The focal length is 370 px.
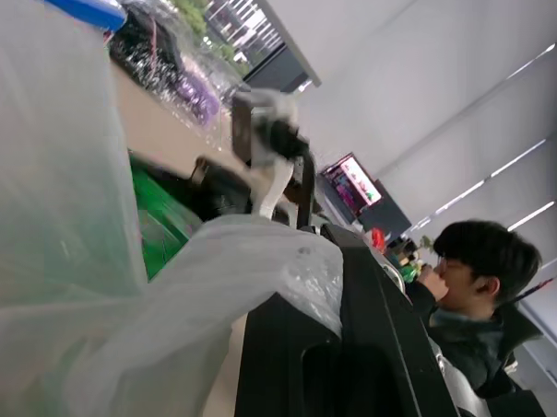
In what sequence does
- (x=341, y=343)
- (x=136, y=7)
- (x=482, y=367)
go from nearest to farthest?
(x=341, y=343), (x=136, y=7), (x=482, y=367)

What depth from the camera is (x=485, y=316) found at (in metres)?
0.97

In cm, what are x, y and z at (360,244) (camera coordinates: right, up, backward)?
(1.7, -0.8, -7.7)

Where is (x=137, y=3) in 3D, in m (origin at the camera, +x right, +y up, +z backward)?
(-0.187, 0.274, -0.477)

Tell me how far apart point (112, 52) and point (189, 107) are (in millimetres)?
130

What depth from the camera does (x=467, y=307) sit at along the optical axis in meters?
0.97

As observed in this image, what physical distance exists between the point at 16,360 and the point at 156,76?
438 millimetres

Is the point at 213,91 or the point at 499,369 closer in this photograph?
the point at 213,91

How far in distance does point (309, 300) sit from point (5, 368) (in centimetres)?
13.2

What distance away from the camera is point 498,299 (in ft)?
3.14

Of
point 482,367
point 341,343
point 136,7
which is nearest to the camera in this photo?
point 341,343

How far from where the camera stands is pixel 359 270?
7.0 centimetres

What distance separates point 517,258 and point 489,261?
7.0cm

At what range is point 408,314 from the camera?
0.06 m

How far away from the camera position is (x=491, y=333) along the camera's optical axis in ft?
3.07

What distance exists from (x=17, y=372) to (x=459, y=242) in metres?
1.03

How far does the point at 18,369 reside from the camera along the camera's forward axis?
0.432ft

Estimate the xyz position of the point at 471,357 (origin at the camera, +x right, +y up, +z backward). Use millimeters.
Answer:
(480, -372, -884)

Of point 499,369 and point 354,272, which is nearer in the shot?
point 354,272

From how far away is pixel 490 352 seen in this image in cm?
90.5

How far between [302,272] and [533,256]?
108.9cm

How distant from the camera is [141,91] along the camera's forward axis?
0.47 metres
